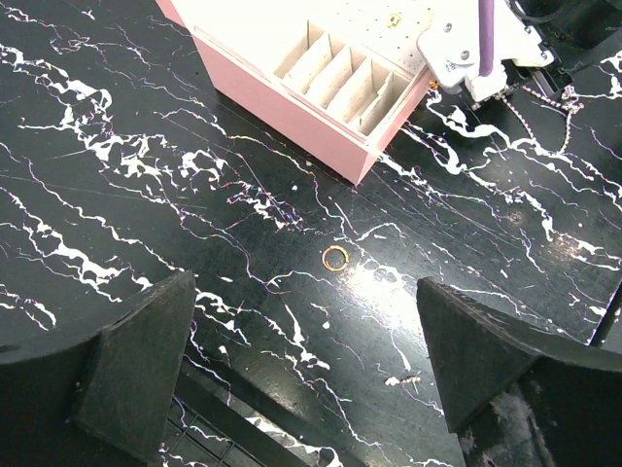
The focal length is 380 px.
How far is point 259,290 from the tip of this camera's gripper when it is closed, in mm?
191

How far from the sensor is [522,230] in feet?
1.12

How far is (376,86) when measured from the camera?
1.017 ft

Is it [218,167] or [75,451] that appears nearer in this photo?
[75,451]

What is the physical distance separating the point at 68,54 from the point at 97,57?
30 millimetres

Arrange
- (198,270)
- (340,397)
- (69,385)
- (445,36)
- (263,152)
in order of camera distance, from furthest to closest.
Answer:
(263,152) > (198,270) > (340,397) > (445,36) > (69,385)

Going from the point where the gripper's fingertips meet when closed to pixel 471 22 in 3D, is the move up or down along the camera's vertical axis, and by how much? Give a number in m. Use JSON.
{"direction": "up", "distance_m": 0.146}

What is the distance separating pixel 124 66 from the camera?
375 mm

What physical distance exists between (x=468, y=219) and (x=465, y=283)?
59 millimetres

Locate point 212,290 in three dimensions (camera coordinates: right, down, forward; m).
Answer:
(-0.088, 0.047, 0.332)

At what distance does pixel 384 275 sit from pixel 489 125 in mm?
180

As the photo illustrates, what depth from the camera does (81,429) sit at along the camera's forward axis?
7.5cm

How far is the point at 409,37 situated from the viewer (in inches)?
11.49

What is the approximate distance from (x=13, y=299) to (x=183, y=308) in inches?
11.63

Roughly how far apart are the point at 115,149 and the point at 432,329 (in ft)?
1.12

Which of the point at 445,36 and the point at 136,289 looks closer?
the point at 445,36

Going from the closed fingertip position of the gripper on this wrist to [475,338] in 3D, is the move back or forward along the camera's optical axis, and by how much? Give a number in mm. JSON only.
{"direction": "back", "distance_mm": 51}

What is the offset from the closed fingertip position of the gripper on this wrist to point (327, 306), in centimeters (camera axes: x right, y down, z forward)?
(1.5, 4.1, 18.1)

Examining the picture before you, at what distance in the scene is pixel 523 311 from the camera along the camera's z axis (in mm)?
329

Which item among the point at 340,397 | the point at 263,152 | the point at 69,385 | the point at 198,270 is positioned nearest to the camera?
the point at 69,385

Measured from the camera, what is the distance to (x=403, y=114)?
32.1 cm

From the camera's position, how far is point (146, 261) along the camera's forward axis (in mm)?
337

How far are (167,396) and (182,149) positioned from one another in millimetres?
284

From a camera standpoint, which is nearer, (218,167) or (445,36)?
(445,36)

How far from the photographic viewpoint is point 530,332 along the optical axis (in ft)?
0.30

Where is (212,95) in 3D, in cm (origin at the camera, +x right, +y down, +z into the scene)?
(-9.8, -13.8, 36.9)

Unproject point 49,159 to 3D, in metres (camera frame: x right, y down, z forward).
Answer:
(-0.250, -0.074, 0.356)
